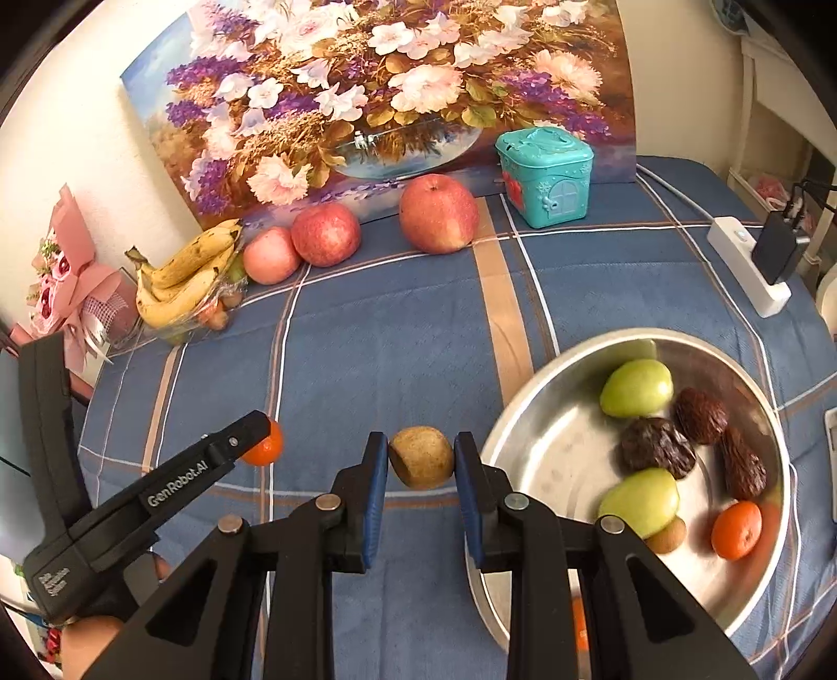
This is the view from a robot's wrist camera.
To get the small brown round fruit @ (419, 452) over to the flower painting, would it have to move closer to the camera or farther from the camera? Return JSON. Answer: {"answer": "farther"}
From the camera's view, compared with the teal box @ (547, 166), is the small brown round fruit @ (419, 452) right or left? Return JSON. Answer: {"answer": "left"}
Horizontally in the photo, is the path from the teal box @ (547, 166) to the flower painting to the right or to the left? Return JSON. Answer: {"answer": "left"}
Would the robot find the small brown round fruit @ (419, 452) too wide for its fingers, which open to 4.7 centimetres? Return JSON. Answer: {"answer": false}
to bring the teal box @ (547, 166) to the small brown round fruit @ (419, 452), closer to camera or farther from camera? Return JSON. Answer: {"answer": "closer"}
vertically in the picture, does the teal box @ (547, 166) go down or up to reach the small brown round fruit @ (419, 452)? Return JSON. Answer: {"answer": "down"}
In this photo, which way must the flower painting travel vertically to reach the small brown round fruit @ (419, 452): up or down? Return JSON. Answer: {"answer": "down"}
